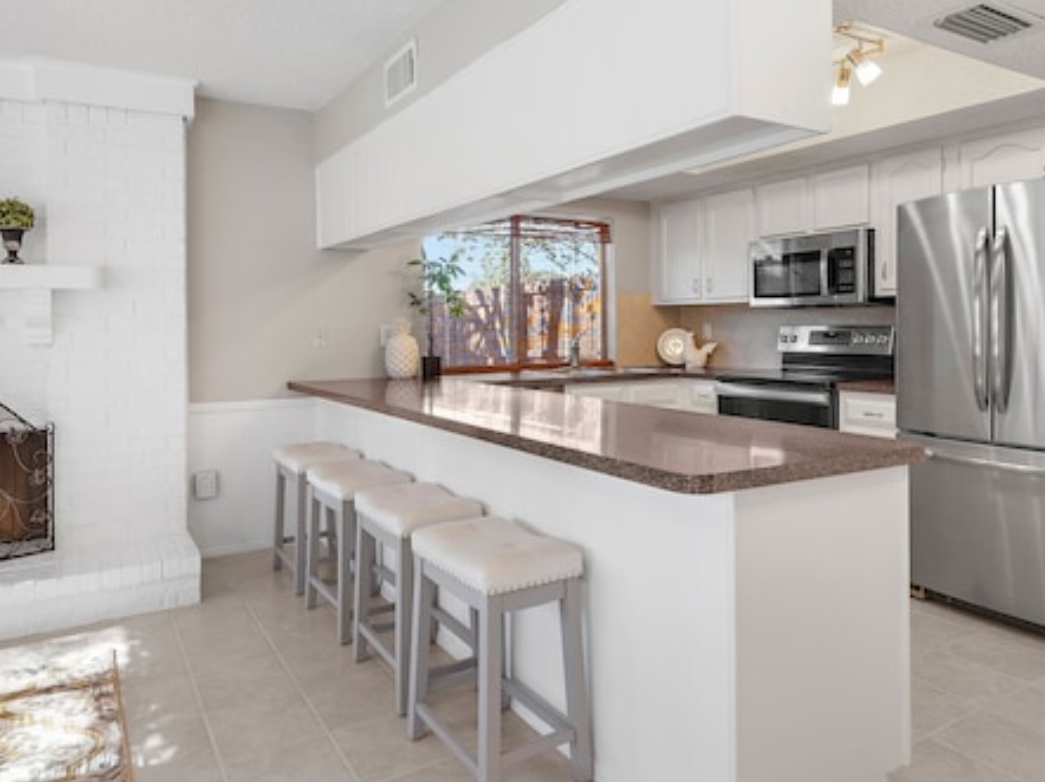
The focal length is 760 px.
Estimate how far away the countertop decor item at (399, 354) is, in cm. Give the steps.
Opposite edges: (400, 322), (400, 379)
True size ~ 34.6 cm
Size in the image = 379 - 322 = 57 px
Distance from the camera = focal length * true size / size in the image = 760 * 34.6 / 57 = 461.3 cm
